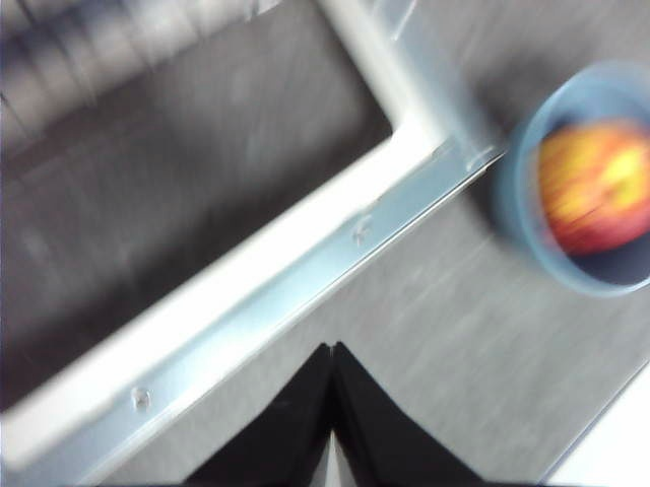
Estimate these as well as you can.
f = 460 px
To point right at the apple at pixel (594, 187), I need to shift thirteen centimetres to the right and one centimetre up.
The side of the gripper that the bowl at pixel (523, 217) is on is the right.
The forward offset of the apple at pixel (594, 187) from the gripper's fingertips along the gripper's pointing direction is thirteen centimetres.
